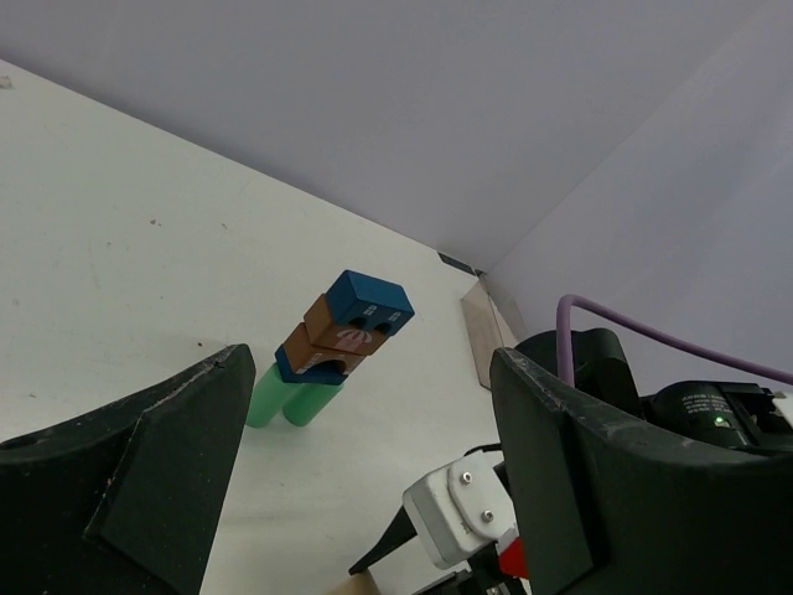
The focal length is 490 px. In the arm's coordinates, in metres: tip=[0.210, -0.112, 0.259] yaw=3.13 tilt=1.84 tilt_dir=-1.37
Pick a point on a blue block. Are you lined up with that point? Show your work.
Blue block: pixel (367, 303)
Where the gripper would land if lowered straight down: below the picture
Gap right in the picture ≈ 0.045 m
Gap up in the picture ≈ 0.175 m
Picture right, in the arm's axes = (cos(yaw), sin(yaw)) = (cos(3.13), sin(3.13)) = (-1.000, 0.012)
Picture up, in the arm's axes = (-sin(yaw), cos(yaw)) = (-0.012, -1.000)
Move = gap right × picture right + gap up × picture up = 0.045 × (-1.000, 0.012) + 0.175 × (-0.012, -1.000) = (-0.047, -0.174) m
New position = tip + move = (0.210, -0.112) + (-0.047, -0.174) = (0.163, -0.286) m
Length of the move = √((-0.047)² + (-0.174)²) = 0.180 m
Lined up (within 0.02 m)? 0.180 ≥ 0.02, so no
